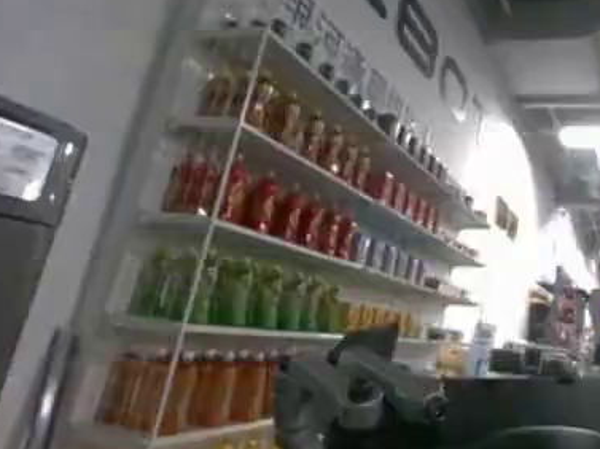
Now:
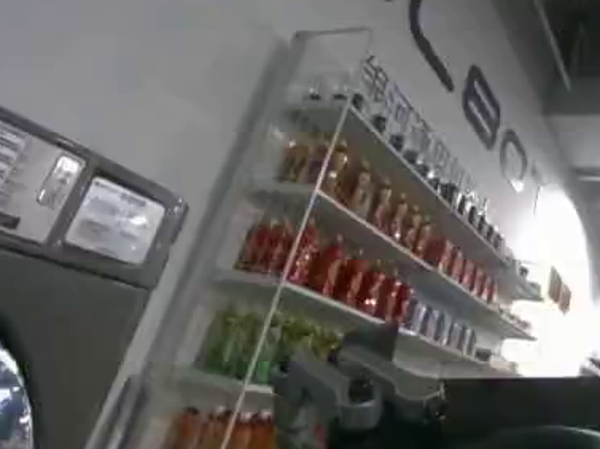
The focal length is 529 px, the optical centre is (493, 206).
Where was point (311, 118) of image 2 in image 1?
[229, 47]
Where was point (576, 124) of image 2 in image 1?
[516, 50]
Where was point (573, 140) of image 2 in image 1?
[514, 67]
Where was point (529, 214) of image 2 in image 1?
[472, 143]
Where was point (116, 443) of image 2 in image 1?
[53, 392]
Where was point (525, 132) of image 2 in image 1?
[465, 59]
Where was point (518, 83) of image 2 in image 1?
[454, 7]
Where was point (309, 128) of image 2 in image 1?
[228, 57]
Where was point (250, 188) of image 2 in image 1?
[169, 123]
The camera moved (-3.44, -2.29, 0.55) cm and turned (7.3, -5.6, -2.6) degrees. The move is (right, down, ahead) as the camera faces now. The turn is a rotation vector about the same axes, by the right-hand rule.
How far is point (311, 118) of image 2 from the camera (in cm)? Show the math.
Same point in image 1: (229, 47)
Lens distortion: small
Corrected for the turn = (229, 47) rotated by (-7.3, 5.6, 2.6) degrees = (303, 113)
Parallax in x = 303 - 311 = -8 px, too small to triangulate
Depth by eye ≈ 190.8 cm
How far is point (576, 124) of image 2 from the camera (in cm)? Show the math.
Same point in image 1: (516, 50)
Lens distortion: small
Corrected for the turn = (516, 50) rotated by (-7.3, 5.6, 2.6) degrees = (572, 122)
Parallax in x = 572 - 576 = -4 px, too small to triangulate
Depth by eye ≈ 495.4 cm
